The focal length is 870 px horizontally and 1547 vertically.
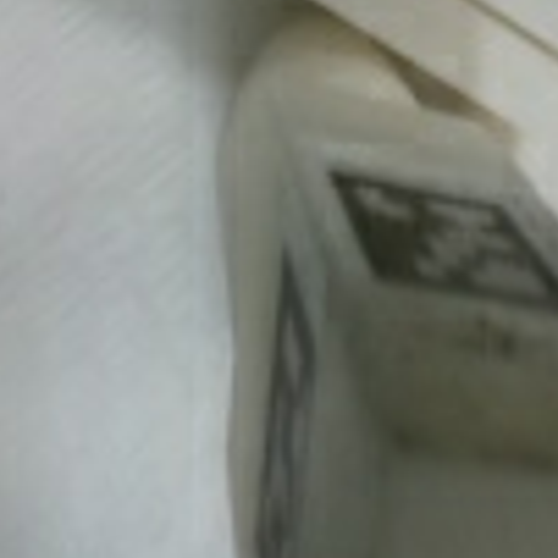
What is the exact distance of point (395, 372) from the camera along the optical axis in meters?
0.06

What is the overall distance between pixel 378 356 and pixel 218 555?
97 mm

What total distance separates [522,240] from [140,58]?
0.229ft

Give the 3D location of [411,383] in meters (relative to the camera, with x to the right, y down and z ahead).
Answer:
(0.009, 0.004, 0.061)

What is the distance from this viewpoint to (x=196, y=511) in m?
0.15

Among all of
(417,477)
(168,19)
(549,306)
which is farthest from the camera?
(168,19)

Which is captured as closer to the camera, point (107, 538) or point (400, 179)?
point (400, 179)

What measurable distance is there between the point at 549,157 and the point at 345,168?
0.138 feet

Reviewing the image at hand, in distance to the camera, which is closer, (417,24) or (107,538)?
(417,24)

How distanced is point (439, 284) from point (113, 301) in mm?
80

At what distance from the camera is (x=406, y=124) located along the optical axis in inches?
4.35

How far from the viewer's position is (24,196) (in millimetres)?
139

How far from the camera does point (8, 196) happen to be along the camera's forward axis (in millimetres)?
139

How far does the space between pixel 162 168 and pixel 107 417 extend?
0.085 ft

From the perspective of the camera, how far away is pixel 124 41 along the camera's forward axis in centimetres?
13.6

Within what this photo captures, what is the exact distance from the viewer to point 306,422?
6.5 centimetres

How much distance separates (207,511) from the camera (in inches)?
6.01

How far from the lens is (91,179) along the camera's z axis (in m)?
0.14

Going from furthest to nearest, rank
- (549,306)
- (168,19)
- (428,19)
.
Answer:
(168,19)
(428,19)
(549,306)

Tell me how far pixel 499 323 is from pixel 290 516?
0.064 ft

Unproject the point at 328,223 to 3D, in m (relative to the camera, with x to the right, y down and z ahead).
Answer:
(0.004, -0.003, 0.076)

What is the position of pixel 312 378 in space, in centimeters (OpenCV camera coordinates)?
(0.3, 0.4, 6.6)

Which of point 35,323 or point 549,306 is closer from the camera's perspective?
point 549,306
